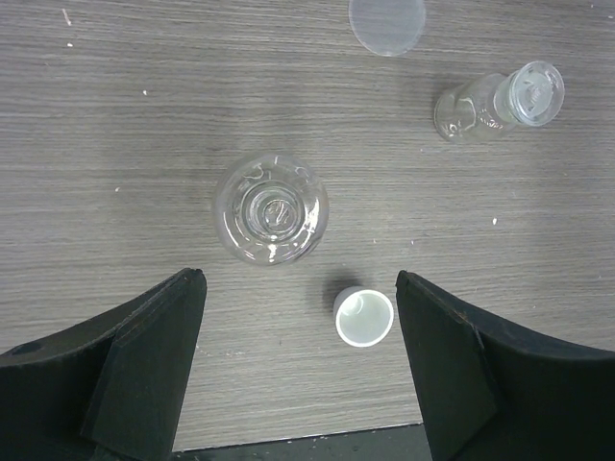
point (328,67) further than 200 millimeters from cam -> Yes.
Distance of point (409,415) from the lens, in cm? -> It's about 34.8 centimeters away.
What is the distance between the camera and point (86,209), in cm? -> The camera is 27.3 centimeters from point (86,209).
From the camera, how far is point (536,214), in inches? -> Maybe 13.5 inches.
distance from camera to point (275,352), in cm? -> It's roughly 31.5 centimeters from the lens.
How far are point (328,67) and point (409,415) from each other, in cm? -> Somewhere around 31.3 centimeters.
